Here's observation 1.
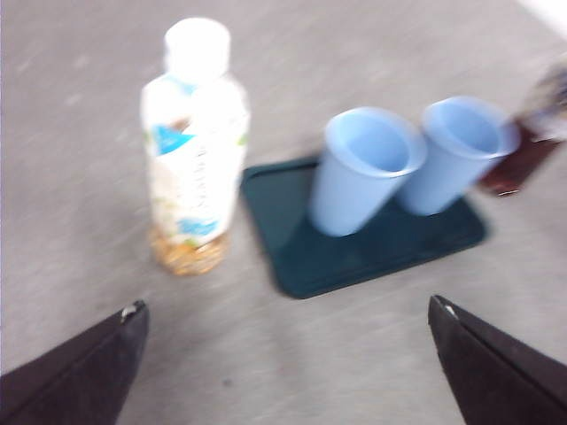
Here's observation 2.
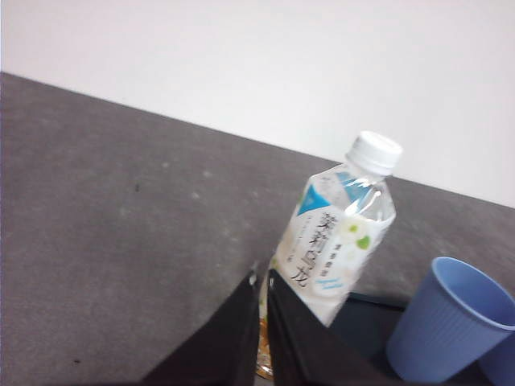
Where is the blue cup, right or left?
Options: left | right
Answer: right
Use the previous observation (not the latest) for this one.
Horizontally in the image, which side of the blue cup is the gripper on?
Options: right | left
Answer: left
